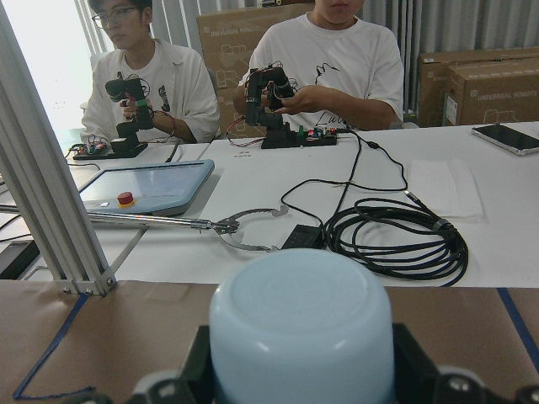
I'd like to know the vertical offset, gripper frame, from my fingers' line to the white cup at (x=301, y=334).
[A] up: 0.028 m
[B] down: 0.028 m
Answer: A
